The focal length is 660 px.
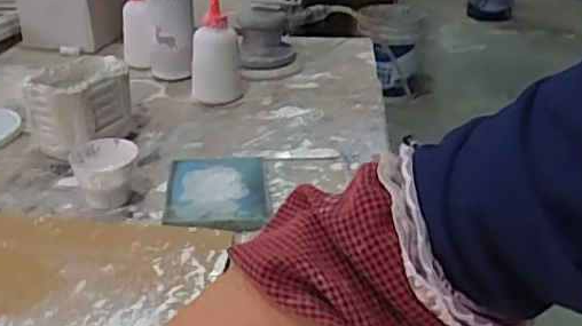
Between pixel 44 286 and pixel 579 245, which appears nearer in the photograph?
pixel 579 245

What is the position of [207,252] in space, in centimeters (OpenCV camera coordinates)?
(-6.9, 7.3, 54.4)

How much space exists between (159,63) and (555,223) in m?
0.71

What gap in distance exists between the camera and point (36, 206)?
625 millimetres

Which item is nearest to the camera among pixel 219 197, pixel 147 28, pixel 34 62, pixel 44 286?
pixel 44 286

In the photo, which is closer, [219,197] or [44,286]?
[44,286]

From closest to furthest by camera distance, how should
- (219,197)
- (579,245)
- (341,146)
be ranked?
(579,245) → (219,197) → (341,146)

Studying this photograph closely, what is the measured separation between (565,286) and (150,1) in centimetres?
72.6

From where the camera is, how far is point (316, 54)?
1003 mm

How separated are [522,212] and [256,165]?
17.52 inches

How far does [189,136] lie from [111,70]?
115 mm

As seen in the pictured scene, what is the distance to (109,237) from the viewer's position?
0.56 m

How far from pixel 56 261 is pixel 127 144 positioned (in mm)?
141

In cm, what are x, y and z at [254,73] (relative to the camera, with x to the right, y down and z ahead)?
(-5.0, -12.4, 90.6)

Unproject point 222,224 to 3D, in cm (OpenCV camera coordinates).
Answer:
(-6.0, 5.4, 58.2)

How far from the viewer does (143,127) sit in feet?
2.55

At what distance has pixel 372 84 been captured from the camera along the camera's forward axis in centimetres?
88.9

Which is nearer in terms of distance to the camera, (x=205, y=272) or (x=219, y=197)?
(x=205, y=272)

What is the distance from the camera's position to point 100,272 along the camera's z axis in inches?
20.63

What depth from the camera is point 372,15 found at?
9.112 feet

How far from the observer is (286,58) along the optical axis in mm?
935

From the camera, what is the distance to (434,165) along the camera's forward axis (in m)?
0.30

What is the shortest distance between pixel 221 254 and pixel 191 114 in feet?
1.02
